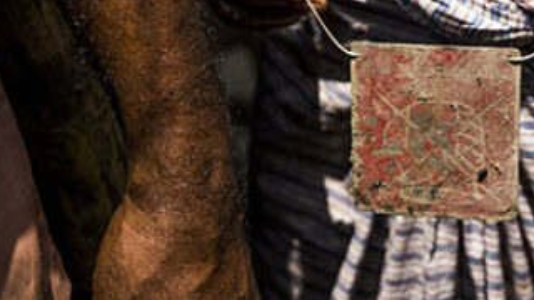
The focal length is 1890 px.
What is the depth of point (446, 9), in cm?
111.2
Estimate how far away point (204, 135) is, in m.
1.013
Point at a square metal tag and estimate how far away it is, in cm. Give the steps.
Pixel: (436, 130)
Edge pixels: (386, 42), (486, 219)
Span in pixels = sqrt((486 - 386)^2 + (219 - 42)^2) = 203 px
Real span: about 11.5 cm
Distance from the camera = focal length * real span / span in pixels = 1890 * 11.5 / 203 = 107.1 cm
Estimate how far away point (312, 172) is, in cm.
125.0
